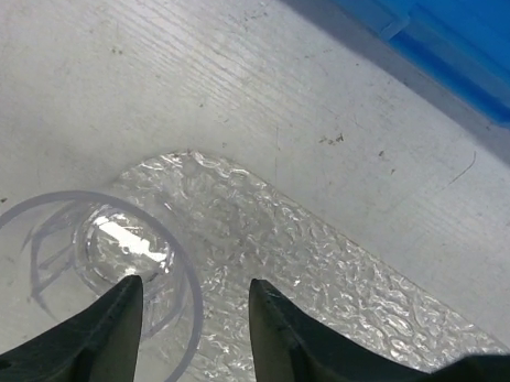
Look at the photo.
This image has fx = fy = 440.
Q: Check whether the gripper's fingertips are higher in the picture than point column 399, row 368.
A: Yes.
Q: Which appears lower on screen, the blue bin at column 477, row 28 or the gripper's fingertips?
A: In the photo, the gripper's fingertips appear lower than the blue bin at column 477, row 28.
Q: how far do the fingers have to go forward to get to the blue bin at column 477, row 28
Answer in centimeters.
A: About 8 cm.
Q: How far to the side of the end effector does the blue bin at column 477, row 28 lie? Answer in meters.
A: Roughly 0.11 m to the right.
